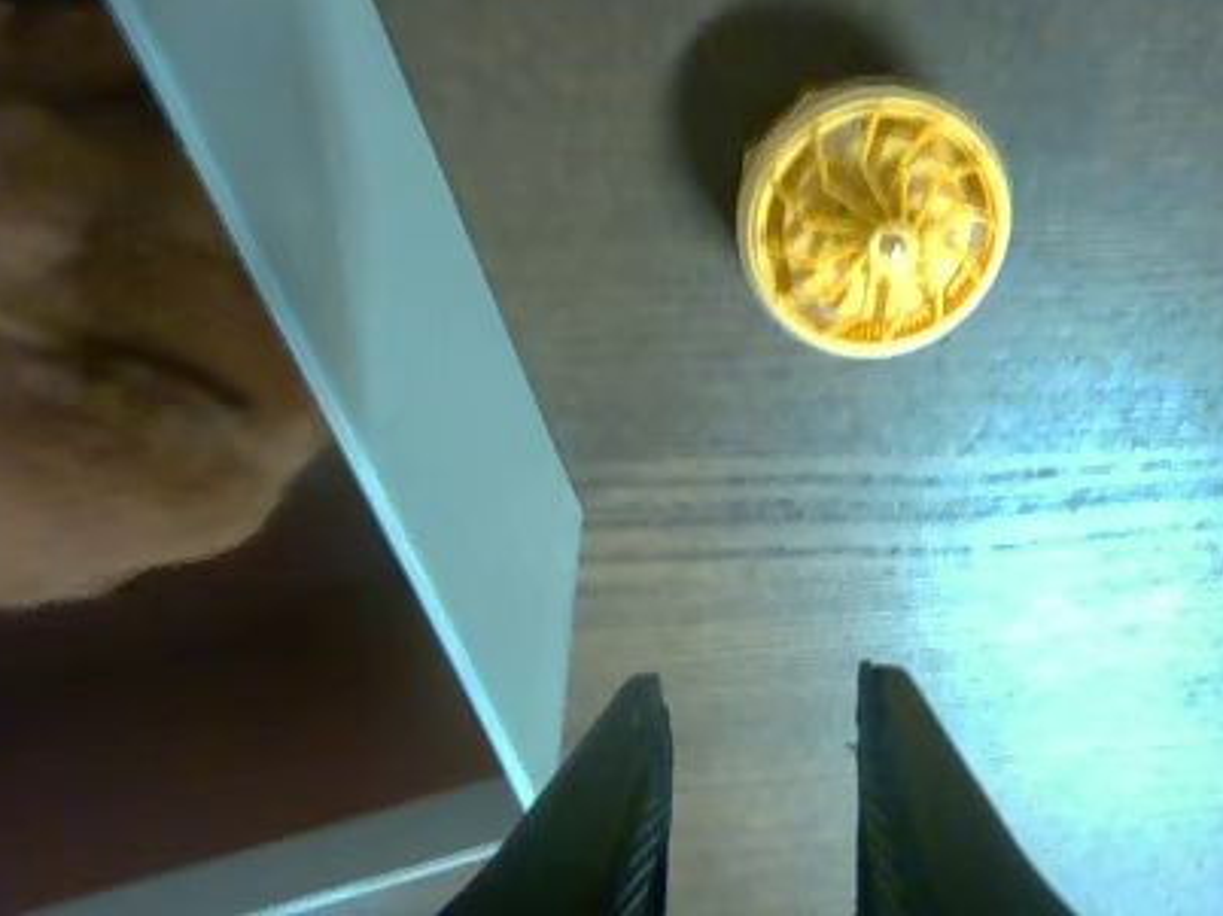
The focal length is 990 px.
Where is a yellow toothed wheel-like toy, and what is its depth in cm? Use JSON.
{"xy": [877, 181], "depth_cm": 18.3}
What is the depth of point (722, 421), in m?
0.227
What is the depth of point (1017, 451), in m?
0.237
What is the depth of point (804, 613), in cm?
25.0
